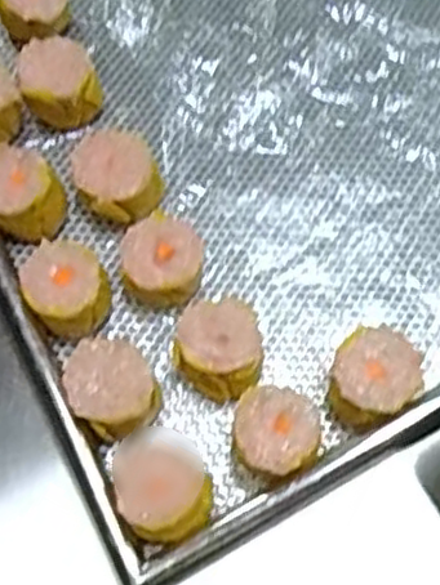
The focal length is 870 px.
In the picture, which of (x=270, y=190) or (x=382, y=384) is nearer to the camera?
(x=382, y=384)

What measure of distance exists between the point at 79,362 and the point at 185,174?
0.114m

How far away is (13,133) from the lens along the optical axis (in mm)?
427

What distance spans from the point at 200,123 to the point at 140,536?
7.87 inches

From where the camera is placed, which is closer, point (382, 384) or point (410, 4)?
point (382, 384)

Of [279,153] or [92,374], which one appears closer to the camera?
[92,374]

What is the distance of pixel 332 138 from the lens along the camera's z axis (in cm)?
42.6

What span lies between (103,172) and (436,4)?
0.204 m

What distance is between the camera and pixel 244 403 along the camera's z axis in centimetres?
34.6

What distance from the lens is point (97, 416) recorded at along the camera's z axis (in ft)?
1.150

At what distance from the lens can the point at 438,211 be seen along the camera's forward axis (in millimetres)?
408

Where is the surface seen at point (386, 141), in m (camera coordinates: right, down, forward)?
(0.083, -0.076, 0.423)

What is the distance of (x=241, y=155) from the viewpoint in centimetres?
42.5

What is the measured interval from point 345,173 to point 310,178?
0.017 m

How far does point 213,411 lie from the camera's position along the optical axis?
15.09 inches

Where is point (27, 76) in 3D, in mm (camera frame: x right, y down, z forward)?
(-90, -101, 408)

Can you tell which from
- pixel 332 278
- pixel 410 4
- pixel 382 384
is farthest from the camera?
pixel 410 4

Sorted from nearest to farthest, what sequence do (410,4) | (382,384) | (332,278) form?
(382,384) < (332,278) < (410,4)

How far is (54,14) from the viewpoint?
1.412 ft

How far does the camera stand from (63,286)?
1.211ft

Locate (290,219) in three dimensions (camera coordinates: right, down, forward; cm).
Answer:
(3.4, -3.5, 41.2)

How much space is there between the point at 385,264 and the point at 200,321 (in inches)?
3.72

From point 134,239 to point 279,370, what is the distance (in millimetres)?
86
